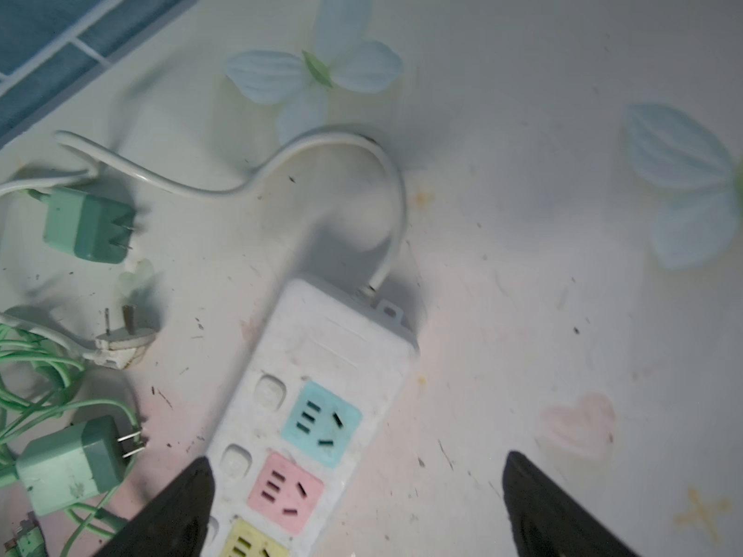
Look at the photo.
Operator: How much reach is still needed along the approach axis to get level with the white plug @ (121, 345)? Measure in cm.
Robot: 11.8
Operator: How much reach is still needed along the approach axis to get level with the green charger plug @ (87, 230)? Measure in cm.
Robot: 14.0
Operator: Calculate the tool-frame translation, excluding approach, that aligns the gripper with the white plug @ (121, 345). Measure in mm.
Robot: 158 left and 41 down
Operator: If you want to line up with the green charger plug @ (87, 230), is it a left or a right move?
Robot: left
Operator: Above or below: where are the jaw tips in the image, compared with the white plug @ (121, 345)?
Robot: below
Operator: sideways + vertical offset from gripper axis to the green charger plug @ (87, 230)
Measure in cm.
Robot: 17.2 left and 2.8 up
